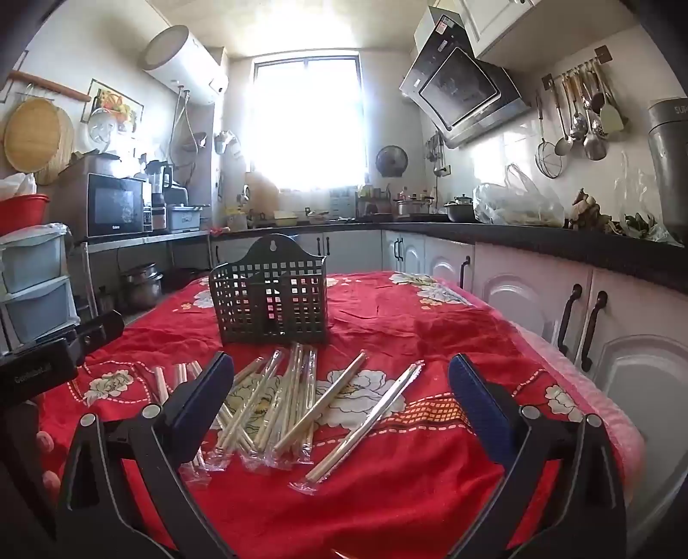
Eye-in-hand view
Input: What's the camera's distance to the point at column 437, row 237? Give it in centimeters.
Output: About 88.4 cm
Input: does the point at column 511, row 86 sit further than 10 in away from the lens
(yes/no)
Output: Yes
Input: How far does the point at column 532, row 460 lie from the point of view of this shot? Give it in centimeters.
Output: About 4.2 cm
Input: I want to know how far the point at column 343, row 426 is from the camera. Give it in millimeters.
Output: About 211 mm
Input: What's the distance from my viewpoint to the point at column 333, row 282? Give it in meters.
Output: About 0.707 m
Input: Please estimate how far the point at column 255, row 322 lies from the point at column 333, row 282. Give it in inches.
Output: About 13.8 in
